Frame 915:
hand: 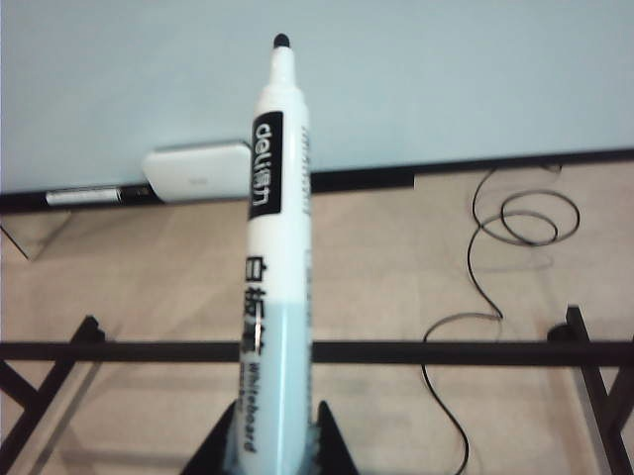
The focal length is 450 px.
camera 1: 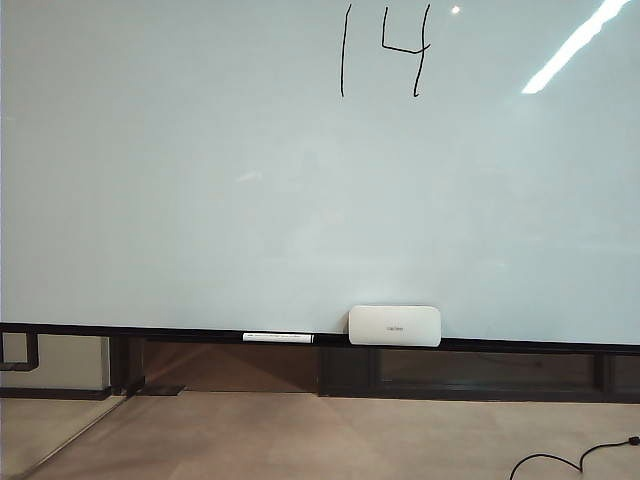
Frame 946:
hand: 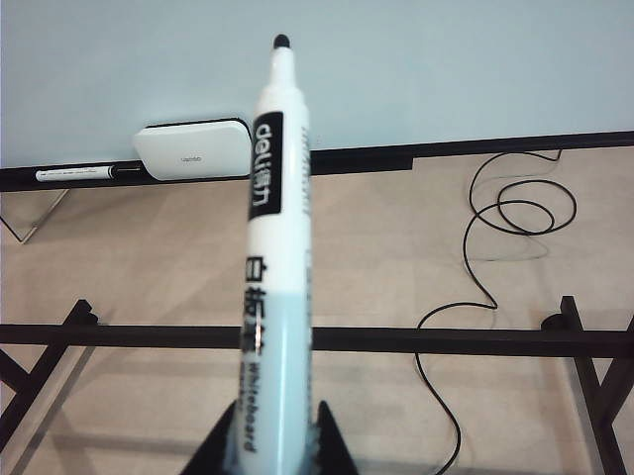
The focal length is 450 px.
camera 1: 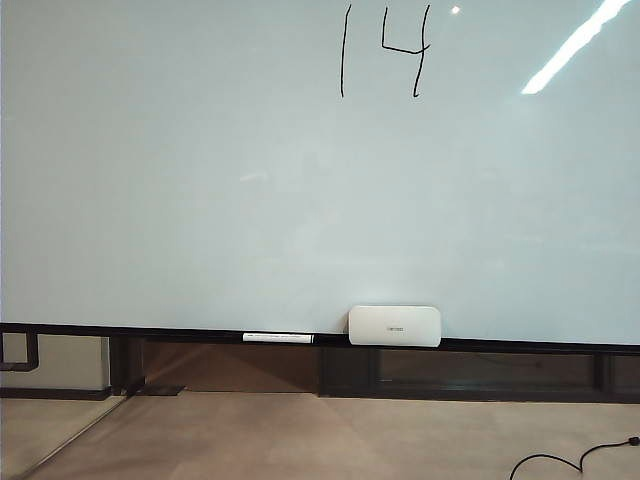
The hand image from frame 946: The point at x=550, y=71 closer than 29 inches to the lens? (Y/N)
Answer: Y
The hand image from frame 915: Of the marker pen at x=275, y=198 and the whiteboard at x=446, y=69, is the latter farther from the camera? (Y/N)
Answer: Y
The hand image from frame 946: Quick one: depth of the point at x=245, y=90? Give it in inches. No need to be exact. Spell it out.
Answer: Eighteen inches
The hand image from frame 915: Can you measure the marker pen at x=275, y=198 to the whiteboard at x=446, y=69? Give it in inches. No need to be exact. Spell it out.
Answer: Fourteen inches
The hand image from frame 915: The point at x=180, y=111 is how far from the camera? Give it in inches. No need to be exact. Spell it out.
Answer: Nineteen inches
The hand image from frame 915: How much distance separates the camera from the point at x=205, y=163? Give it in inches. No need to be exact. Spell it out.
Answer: Nineteen inches
